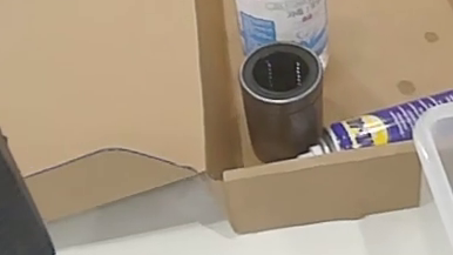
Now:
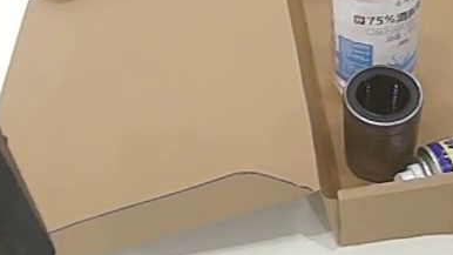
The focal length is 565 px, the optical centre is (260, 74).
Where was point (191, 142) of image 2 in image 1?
[80, 124]
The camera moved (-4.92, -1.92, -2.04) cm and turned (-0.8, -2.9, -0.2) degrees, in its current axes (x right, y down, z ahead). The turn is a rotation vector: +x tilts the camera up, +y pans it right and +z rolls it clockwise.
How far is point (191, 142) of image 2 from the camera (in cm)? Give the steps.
In image 1: (80, 124)
Lens distortion: small
With the camera's turn undone = (80, 124) rotated by (0.8, 2.9, 0.2) degrees = (111, 115)
Disparity in x = 111 - 191 = -80 px
Pixels from centre = 111 - 260 = -149 px
Depth = (focal length * move right - pixels from centre * move ahead) / disparity = (565 * (-4.92) - (-149) * (-2.04)) / (-80) = (-2779.8 - 303.96) / (-80) = -3083.76 / (-80) = 38.5 cm
